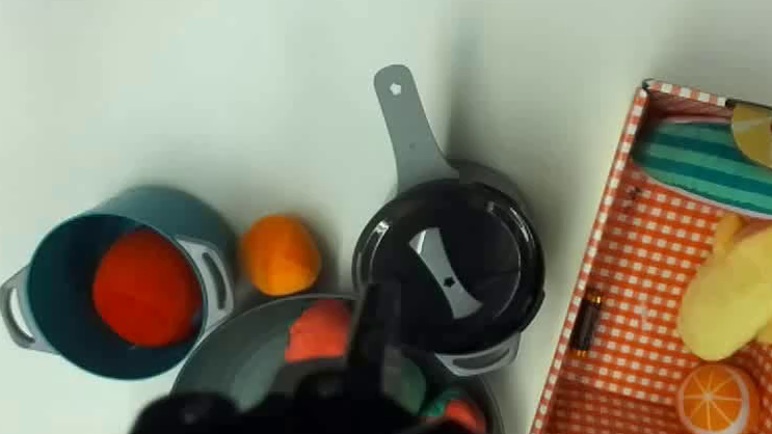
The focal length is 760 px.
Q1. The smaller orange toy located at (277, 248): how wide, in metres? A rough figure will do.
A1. 0.05 m wide.

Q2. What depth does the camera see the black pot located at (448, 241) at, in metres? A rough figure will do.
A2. The depth is 0.45 m.

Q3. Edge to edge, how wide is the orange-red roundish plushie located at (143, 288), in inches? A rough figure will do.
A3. 3 in, roughly.

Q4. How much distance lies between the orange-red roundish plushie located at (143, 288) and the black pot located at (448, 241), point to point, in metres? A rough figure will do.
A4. They're about 0.20 m apart.

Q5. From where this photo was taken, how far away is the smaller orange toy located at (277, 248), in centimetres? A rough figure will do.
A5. Approximately 51 cm.

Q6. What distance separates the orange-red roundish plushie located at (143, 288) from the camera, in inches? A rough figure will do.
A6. It's 19 in away.

